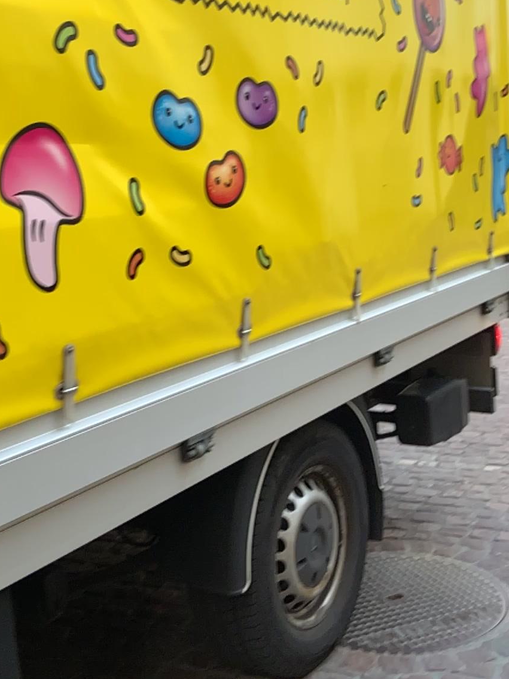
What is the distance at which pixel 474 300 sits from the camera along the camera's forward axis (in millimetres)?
3605

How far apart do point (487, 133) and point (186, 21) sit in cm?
201

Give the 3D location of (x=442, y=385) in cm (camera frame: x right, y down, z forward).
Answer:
(69, 17, 358)

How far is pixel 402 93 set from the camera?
289cm

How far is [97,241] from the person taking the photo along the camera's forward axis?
1734 millimetres

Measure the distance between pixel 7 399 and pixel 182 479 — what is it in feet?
1.84

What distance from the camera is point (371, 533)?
313cm

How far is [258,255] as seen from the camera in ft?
7.29

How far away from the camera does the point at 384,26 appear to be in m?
2.76

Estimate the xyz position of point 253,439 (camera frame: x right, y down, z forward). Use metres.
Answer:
(0.00, 0.23, 2.29)

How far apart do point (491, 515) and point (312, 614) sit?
4.38 feet

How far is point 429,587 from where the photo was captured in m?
3.17

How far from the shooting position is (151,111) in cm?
185

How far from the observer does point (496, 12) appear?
3.67 meters

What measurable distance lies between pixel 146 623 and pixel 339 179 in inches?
57.9

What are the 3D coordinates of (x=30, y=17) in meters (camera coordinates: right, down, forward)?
(-0.38, -0.54, 1.56)

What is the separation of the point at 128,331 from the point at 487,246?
2.26 m
